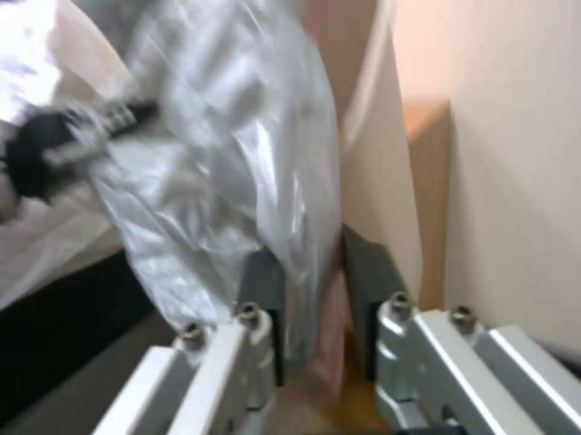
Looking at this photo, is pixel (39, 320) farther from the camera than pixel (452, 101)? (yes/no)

No.

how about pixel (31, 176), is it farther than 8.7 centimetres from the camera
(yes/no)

Yes.

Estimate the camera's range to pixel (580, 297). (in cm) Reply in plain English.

Maybe 55.6 centimetres.

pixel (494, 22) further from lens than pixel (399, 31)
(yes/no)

No.

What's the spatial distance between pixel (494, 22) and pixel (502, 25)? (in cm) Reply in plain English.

About 1.4 centimetres.

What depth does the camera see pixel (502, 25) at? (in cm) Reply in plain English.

It's about 51.7 centimetres away.

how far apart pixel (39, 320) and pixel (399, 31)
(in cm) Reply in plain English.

roughly 75.0 centimetres

